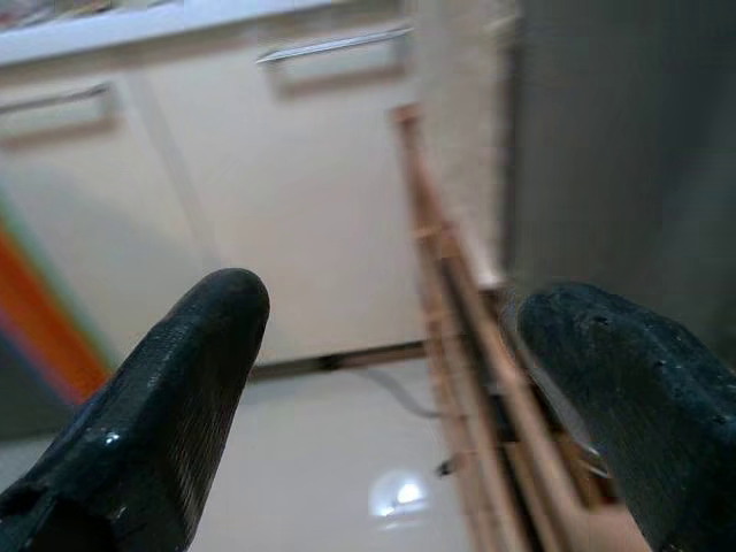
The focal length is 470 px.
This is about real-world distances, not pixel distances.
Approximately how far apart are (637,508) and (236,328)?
73 mm

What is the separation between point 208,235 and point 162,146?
164 mm

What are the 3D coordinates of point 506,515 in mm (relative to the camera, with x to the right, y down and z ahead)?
(101, 181, 341)

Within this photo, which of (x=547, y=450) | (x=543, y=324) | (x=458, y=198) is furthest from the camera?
(x=458, y=198)

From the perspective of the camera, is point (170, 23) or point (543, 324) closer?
point (543, 324)

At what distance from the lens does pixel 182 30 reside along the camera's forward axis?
1.962 ft

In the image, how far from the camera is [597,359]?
0.079 metres

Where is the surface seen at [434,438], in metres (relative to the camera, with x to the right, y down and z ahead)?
(0.123, 0.323, 0.889)

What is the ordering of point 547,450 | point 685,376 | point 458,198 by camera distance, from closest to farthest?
point 685,376 < point 547,450 < point 458,198

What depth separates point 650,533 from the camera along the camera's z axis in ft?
0.235

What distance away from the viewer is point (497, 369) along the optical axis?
0.811 ft

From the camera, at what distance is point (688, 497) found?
0.062 meters

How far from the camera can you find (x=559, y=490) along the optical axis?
0.180 meters

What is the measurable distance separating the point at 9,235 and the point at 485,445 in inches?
33.11

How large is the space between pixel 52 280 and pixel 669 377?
101.0 cm

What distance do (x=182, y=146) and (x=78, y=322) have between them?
0.455 metres

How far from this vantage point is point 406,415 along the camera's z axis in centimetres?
93.3

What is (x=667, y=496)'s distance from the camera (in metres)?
0.066

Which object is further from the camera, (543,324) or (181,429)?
(543,324)

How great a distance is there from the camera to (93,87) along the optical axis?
2.101 feet

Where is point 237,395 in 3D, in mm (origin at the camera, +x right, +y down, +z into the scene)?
(-25, 24, 88)

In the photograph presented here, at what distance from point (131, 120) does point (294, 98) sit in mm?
243
